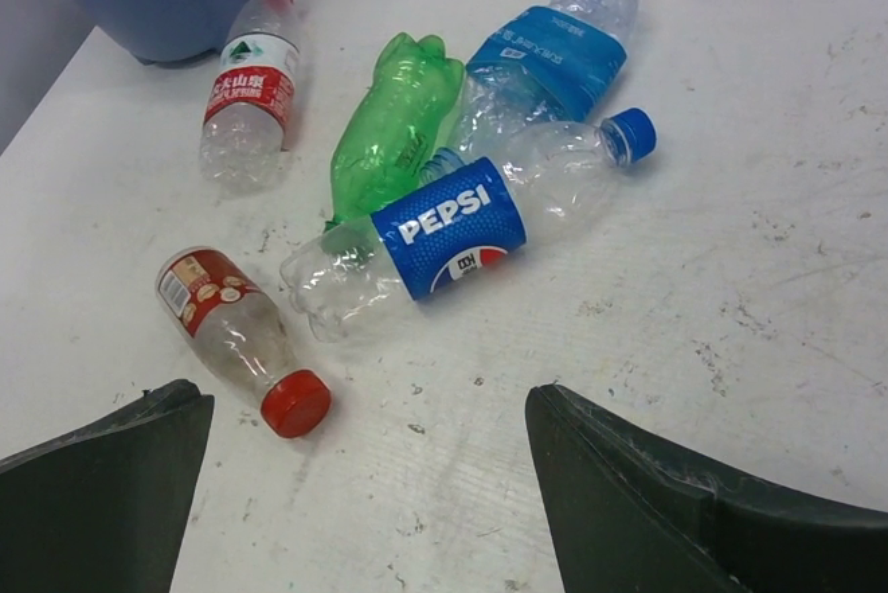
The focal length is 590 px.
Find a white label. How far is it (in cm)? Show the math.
Position in the image: (257, 50)
Edges: (223, 49), (297, 61)
Apparent size = √((297 − 223)² + (61 − 49)²) = 75 px
True size ≈ 6.3 cm
Distance from the camera = focal length × true size ÷ apparent size = 590 × 6.3 ÷ 75 = 49.6 cm
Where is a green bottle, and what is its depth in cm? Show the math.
Position in the image: (387, 141)
Edges: (351, 118), (429, 153)
Apparent size = √((429 − 351)² + (153 − 118)²) = 85 px
True size ≈ 5.8 cm
Distance from the camera = focal length × true size ÷ apparent size = 590 × 5.8 ÷ 85 = 40.3 cm
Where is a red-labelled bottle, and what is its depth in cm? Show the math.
Position in the image: (225, 315)
Edges: (209, 369), (278, 313)
Apparent size = √((278 − 209)² + (369 − 313)²) = 89 px
True size ≈ 5.5 cm
Distance from the camera = focal length × true size ÷ apparent size = 590 × 5.5 ÷ 89 = 36.5 cm
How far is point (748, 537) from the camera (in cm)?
6.3
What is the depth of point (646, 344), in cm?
31.1
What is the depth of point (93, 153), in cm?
59.1
